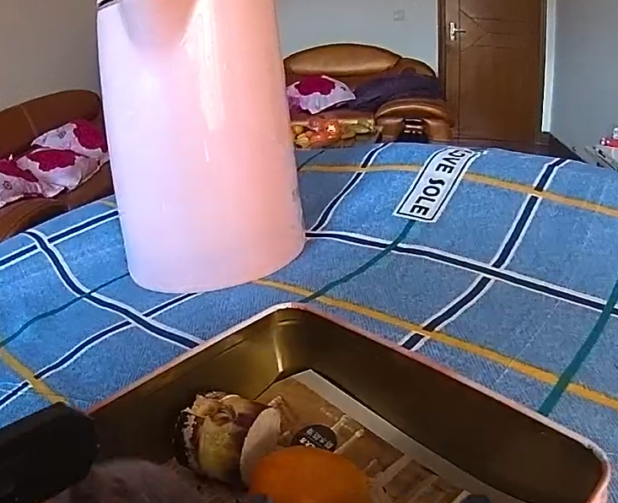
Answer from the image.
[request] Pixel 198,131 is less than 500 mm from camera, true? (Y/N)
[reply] Y
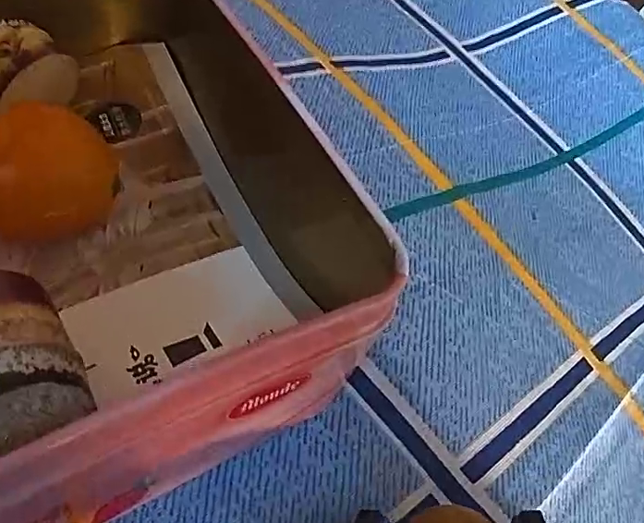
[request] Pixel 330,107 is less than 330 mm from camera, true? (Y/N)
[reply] Y
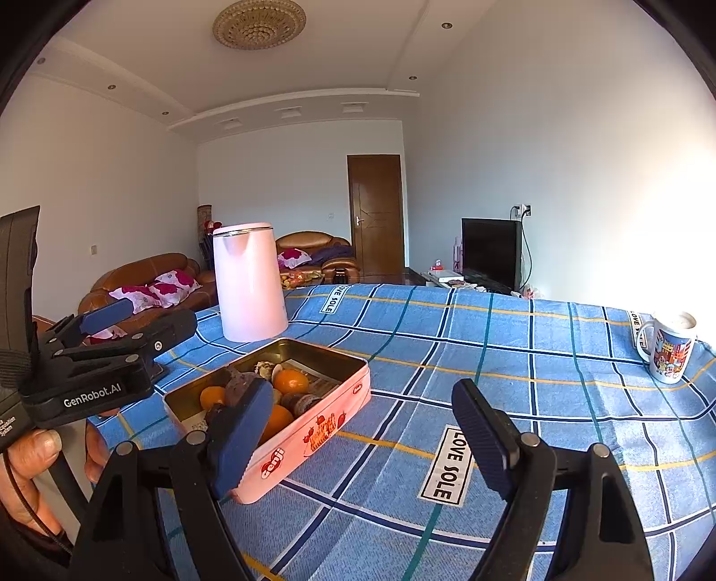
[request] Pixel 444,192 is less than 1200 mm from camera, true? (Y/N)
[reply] N
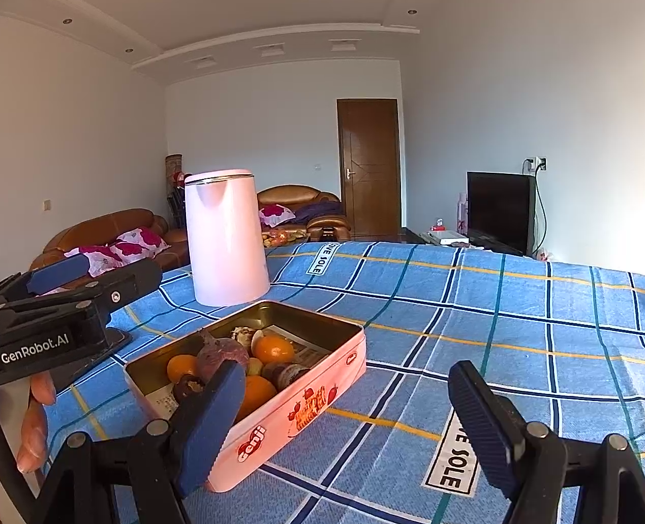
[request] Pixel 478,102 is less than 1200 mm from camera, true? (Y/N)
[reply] N
